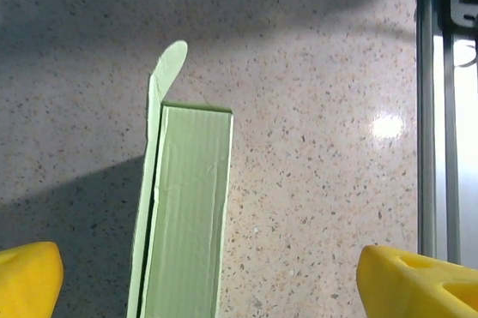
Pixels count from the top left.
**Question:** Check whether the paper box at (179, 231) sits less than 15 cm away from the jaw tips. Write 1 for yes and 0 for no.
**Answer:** 1

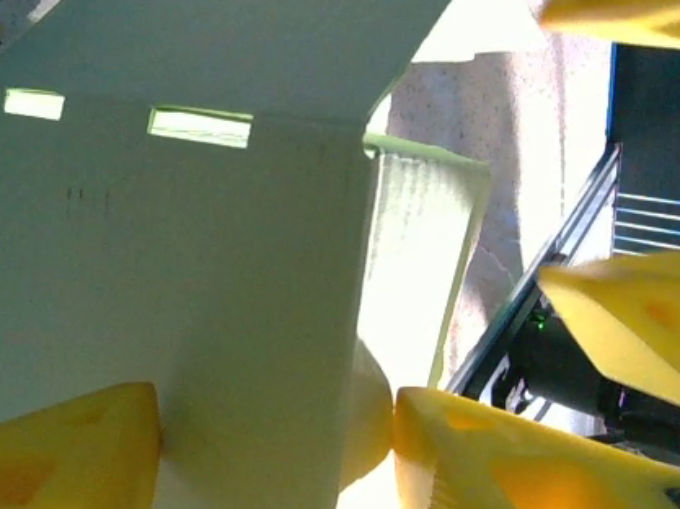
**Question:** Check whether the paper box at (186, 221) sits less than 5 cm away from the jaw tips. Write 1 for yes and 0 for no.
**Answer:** 1

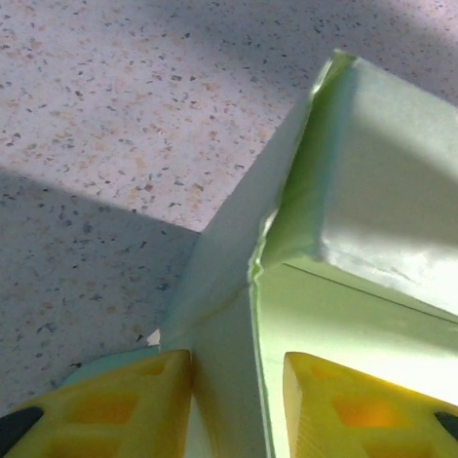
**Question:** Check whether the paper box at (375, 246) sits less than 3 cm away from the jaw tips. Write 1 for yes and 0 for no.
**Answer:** 0

